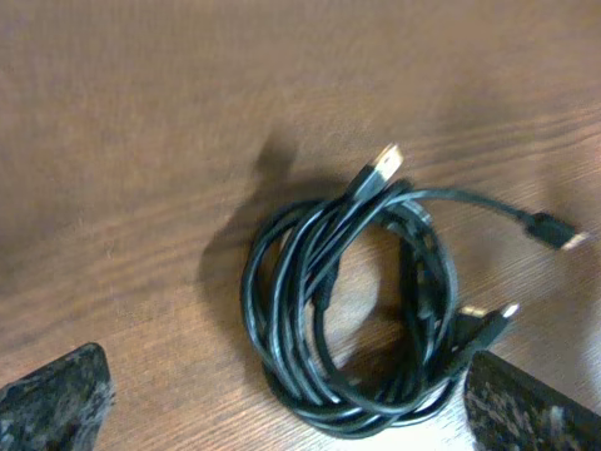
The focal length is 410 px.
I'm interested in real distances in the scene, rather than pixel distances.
Quick check: how far is the spot at pixel [127, 92] from the spot at pixel [529, 337]? A rough figure will do. -> About 29 cm.
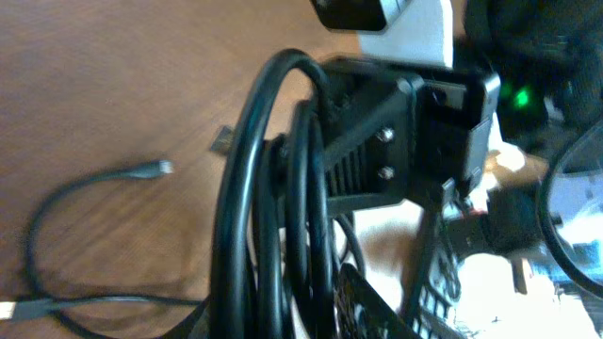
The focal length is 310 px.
Quick check: how far is the spot at pixel [205, 193] from the spot at pixel [406, 244]? A rough figure will do. -> About 30 cm.
